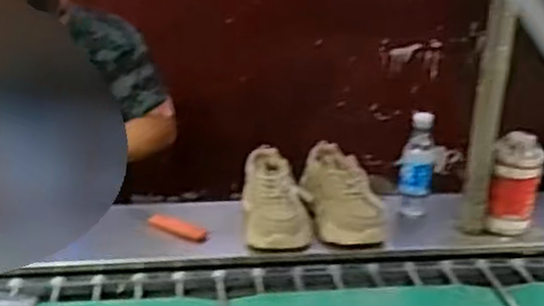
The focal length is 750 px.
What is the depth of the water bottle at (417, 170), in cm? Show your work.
Opposite edges: (426, 111), (407, 216)
Actual size ~ 20.9 cm
Size in the image = sqrt((426 - 407)**2 + (216 - 111)**2) = 107 px
Depth = focal length * actual size / size in the image = 750 * 20.9 / 107 = 146.5 cm
